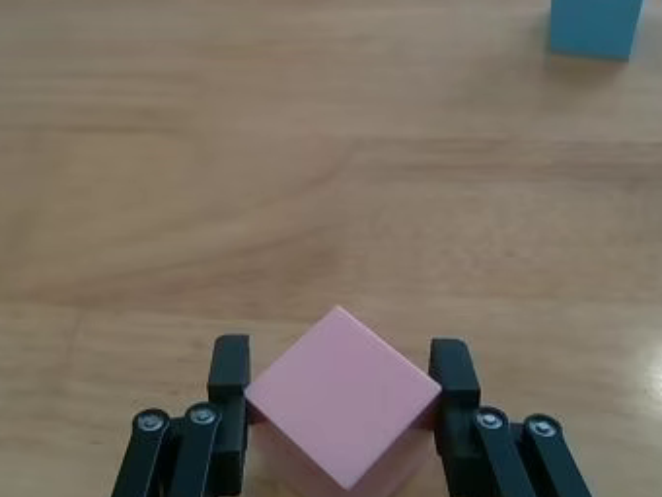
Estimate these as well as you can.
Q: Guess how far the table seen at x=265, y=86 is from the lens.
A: 0.284 metres
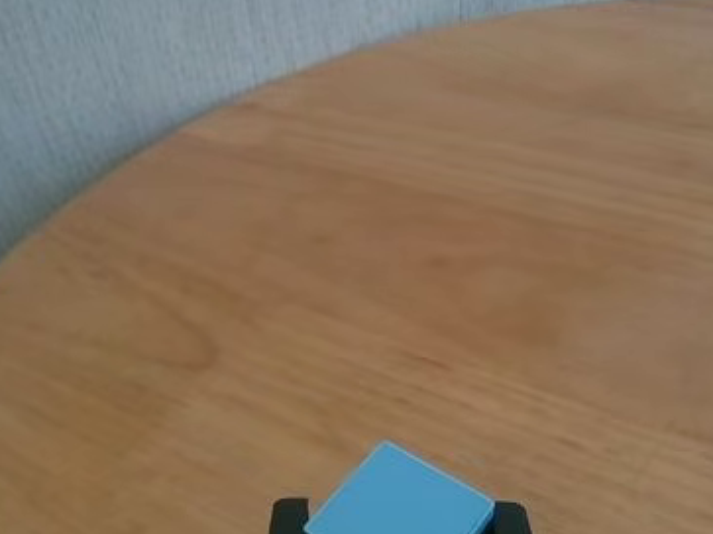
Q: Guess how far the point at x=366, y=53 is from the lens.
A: 0.401 metres
